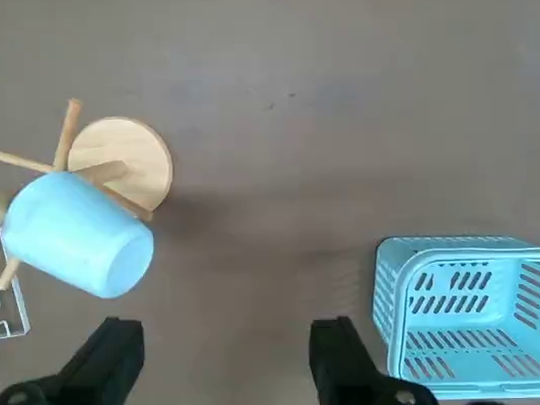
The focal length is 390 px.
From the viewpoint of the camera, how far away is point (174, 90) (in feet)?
1.82

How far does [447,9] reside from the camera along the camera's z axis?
56.8 cm

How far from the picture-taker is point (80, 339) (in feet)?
2.03

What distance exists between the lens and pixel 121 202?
0.44 metres

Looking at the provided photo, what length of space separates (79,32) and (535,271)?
0.76 meters

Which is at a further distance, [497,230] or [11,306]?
[497,230]

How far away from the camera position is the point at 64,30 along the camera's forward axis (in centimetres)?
52.7

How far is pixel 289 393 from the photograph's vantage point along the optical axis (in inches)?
26.35

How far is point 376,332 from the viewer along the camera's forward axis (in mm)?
659

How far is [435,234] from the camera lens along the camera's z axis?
0.64m

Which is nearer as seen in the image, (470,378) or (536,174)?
(470,378)

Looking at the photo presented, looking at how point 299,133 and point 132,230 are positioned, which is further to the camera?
point 299,133

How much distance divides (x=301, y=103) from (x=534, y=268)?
0.43m

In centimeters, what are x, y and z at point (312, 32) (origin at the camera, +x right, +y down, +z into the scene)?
(5.9, -24.1, 55.8)

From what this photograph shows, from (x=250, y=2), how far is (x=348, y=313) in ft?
1.63

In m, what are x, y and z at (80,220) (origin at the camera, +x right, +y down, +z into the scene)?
(-0.131, 0.013, 0.266)

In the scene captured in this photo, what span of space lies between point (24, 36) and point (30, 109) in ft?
0.32

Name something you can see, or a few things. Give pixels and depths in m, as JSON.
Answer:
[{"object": "wooden cup rack", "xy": [124, 157], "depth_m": 0.557}, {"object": "blue IKEA cup", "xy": [79, 235], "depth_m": 0.261}, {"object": "blue basket", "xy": [474, 310], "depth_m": 0.666}]
